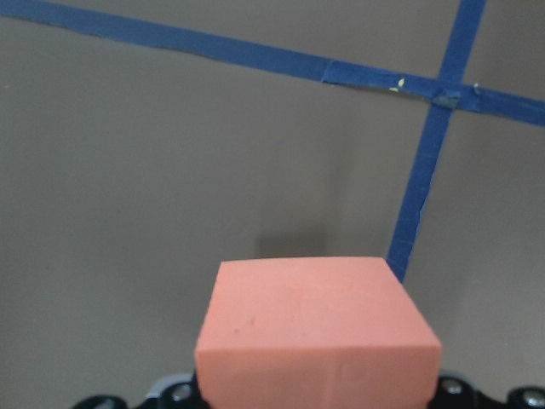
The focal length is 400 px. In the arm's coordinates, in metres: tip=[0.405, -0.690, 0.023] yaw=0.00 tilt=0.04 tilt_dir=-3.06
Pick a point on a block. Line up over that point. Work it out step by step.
Block: at (315, 332)
Going straight down, the gripper lands at: (302, 326)
Error right in the picture ≈ 0.002 m
Error up in the picture ≈ 0.029 m
Picture right, in the arm's axes = (cos(yaw), sin(yaw)) = (cos(0.00), sin(0.00)) = (1.000, 0.000)
Picture up, in the arm's axes = (-sin(yaw), cos(yaw)) = (0.000, 1.000)
Move = error right × picture right + error up × picture up = 0.002 × (1.000, 0.000) + 0.029 × (0.000, 1.000) = (0.002, 0.029) m
Goal = tip + move = (0.405, -0.690) + (0.002, 0.029) = (0.407, -0.661) m
Distance to move = √(0.002² + 0.029²) = 0.029 m
Lined up to begin with (within 0.02 m)? 0.029 ≥ 0.02, so no
